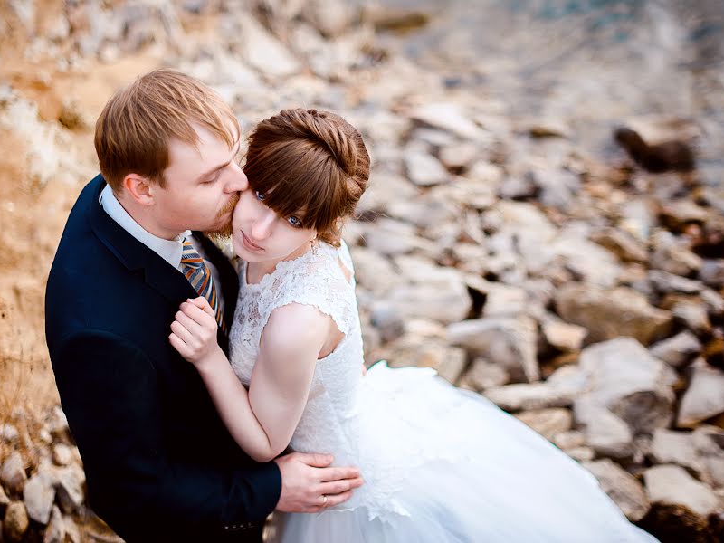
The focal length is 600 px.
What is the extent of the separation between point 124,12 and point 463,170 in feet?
12.4

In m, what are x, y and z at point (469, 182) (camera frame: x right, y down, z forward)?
(1.10, -0.91, 6.09)

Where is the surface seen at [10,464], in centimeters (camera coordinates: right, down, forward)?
(-134, 74, 232)

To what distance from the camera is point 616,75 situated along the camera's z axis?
9498 mm

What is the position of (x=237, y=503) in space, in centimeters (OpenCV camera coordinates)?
(-36, 68, 175)

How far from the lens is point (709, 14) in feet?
35.5

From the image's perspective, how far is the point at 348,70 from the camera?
900 cm

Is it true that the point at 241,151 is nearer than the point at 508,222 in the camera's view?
Yes

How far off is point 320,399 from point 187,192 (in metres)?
0.77

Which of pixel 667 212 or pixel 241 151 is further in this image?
pixel 667 212

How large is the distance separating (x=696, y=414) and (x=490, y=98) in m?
6.65

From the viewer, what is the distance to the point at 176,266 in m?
1.74

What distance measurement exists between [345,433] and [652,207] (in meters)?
5.26

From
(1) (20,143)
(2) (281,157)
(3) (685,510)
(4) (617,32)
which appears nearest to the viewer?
(2) (281,157)

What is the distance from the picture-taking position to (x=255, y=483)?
1.80m

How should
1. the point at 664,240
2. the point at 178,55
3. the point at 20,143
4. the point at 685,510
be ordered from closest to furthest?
1. the point at 685,510
2. the point at 20,143
3. the point at 664,240
4. the point at 178,55

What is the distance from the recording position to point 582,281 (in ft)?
15.2

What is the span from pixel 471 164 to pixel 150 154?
210 inches

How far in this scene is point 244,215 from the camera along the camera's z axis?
1.68 meters

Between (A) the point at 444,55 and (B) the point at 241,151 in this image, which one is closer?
(B) the point at 241,151

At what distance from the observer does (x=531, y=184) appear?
615 centimetres

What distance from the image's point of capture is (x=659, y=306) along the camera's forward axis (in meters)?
4.39

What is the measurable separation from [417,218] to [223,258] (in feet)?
11.3
